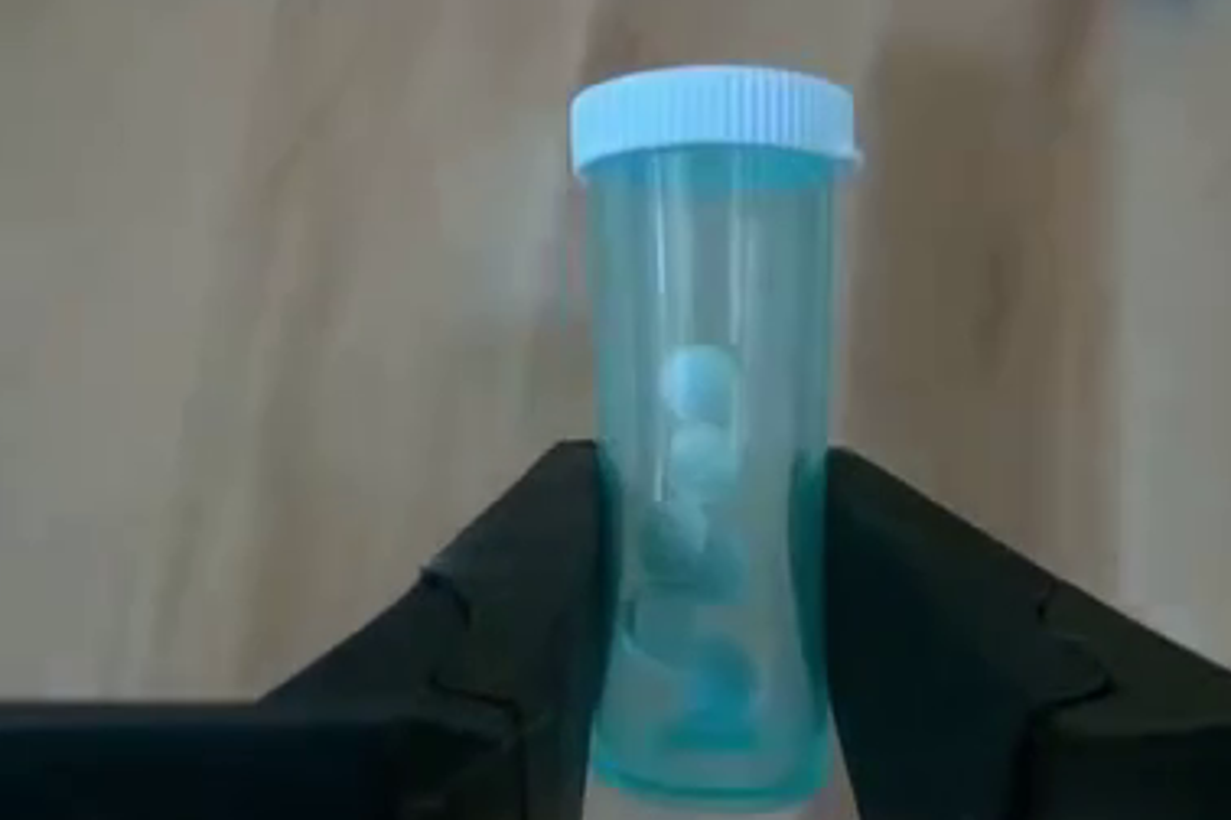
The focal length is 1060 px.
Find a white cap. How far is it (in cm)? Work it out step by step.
Location: (695, 105)
Opposite edges: (570, 121), (850, 111)
Span in the image = √((850 − 570)² + (121 − 111)²) = 280 px
Real span ≈ 2.7 cm
Depth = focal length × real span ÷ span in the image = 1060 × 2.7 ÷ 280 = 10.2 cm
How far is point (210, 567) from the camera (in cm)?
12.8
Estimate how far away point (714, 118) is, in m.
0.095
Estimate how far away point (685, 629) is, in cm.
9.4
